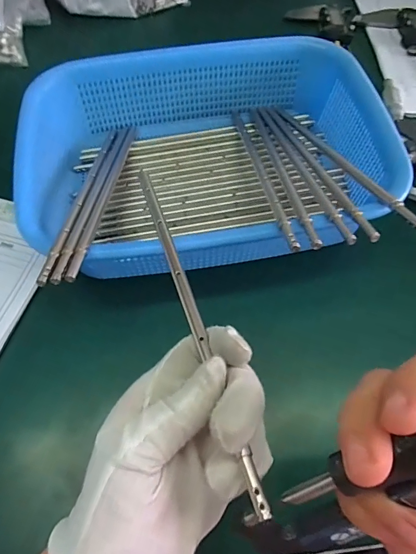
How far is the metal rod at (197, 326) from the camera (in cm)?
22.5
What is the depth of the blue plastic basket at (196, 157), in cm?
33.7
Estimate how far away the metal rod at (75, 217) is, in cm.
31.5
